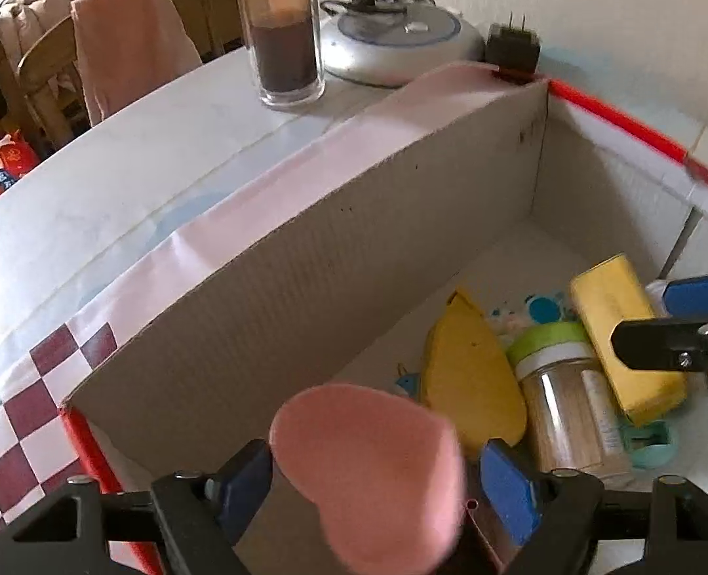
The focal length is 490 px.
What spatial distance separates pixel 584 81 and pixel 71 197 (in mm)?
507

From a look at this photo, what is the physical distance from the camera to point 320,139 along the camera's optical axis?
38.0cm

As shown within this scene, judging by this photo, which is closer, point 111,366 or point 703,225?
point 111,366

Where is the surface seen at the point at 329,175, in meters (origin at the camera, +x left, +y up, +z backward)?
(0.018, 0.082, -0.354)

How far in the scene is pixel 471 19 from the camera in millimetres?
603

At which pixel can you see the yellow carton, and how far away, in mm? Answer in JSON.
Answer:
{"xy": [608, 299], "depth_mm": 182}

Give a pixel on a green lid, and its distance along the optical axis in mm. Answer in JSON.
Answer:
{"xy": [549, 336], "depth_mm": 210}

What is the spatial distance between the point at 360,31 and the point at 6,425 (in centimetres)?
45.1

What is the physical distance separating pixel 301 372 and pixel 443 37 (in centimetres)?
37.0

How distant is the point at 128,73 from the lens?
28.65 inches

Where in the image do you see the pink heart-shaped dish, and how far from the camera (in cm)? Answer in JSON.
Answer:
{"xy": [377, 477], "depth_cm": 14.1}

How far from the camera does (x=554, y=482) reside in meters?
0.095

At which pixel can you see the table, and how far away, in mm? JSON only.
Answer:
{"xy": [56, 208], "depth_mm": 362}

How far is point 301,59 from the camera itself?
0.389 meters

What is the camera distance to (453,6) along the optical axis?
60.8 centimetres

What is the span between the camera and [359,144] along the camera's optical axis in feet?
1.219

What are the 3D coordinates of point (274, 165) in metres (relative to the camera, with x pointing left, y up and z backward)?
(0.062, 0.095, -0.370)

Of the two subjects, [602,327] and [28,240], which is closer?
[602,327]

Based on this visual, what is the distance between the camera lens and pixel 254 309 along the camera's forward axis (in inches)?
7.40

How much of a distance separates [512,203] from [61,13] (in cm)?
167.5

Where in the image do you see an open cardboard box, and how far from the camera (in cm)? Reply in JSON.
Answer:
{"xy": [316, 261], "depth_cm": 19.9}

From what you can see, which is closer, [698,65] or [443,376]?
[443,376]
